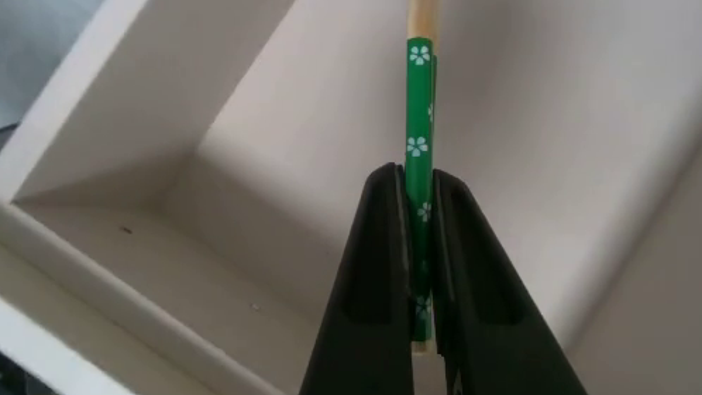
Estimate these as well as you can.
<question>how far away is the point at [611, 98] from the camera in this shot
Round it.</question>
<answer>34 cm</answer>
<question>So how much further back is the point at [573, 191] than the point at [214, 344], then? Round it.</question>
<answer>11 cm</answer>
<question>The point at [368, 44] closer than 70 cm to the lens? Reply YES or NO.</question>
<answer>YES</answer>
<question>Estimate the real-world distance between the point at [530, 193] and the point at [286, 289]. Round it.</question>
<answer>20 cm</answer>
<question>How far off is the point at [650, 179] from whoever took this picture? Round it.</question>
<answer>34 cm</answer>
